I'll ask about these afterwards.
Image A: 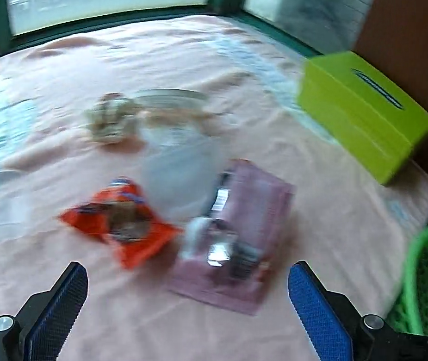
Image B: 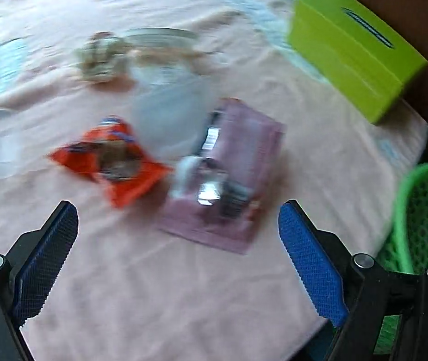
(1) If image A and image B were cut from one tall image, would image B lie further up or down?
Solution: Down
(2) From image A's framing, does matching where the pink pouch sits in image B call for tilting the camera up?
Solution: No
